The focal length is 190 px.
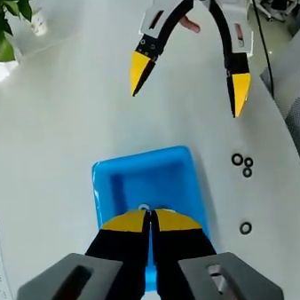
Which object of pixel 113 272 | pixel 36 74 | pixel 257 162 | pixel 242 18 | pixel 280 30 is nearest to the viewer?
pixel 113 272

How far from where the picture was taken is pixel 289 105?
27.4 cm

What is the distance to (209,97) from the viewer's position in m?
0.299

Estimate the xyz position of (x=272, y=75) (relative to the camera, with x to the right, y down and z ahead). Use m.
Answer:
(0.241, -0.136, 0.288)

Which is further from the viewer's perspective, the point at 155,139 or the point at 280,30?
the point at 280,30

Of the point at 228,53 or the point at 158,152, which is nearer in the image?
the point at 228,53

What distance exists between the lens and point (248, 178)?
248mm

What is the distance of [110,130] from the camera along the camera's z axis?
29.9 cm

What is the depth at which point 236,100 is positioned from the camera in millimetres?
177

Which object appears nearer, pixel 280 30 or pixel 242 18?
pixel 242 18

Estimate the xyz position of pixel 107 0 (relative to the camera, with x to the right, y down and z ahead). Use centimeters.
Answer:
(-14.4, -49.4, 46.7)

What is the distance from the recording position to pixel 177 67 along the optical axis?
0.328m

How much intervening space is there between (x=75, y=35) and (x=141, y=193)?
442 mm

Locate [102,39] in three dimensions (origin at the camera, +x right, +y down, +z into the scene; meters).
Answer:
(-0.116, -0.263, 0.384)

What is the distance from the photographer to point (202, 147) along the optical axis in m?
0.273

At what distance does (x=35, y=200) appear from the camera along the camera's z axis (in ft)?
0.886

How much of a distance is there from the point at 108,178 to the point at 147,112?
0.412 ft

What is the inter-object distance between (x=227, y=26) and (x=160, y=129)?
18.0cm

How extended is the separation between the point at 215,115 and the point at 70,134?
24.7 centimetres

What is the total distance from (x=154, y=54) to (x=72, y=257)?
19.0cm

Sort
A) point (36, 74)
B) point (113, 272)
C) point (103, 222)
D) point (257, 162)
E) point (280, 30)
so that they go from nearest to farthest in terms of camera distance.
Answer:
point (113, 272) < point (103, 222) < point (257, 162) < point (36, 74) < point (280, 30)

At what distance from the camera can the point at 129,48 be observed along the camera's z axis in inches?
14.20

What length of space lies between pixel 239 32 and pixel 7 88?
1.739 ft
